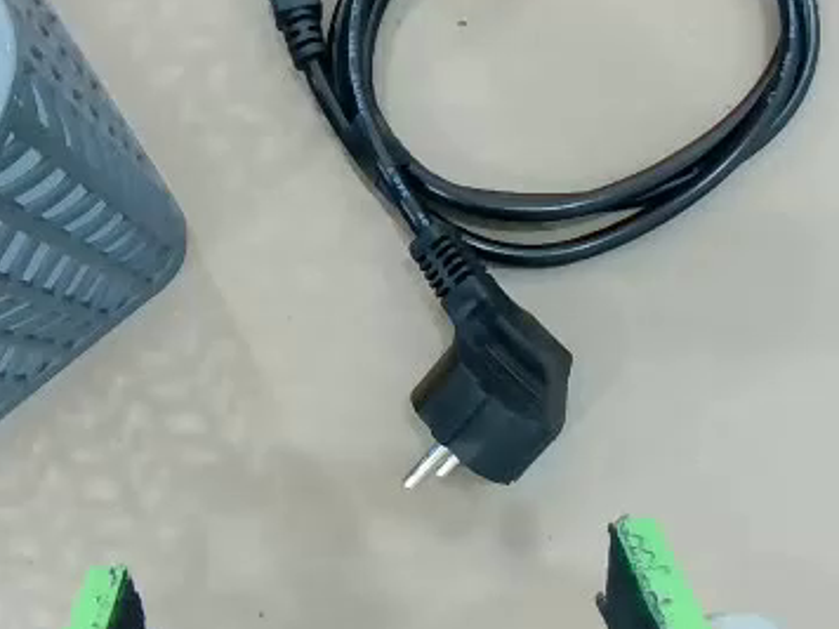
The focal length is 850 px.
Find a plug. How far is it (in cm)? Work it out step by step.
Position in the image: (491, 404)
Edge pixels: (442, 358), (571, 361)
Span in the image = √((571 − 442)² + (361 − 358)²) = 129 px
Real span ≈ 3.4 cm
Distance from the camera = focal length × real span ÷ span in the image = 850 × 3.4 ÷ 129 = 22.4 cm
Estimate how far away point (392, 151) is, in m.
0.241
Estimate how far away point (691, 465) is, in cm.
23.1
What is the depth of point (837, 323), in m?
0.231
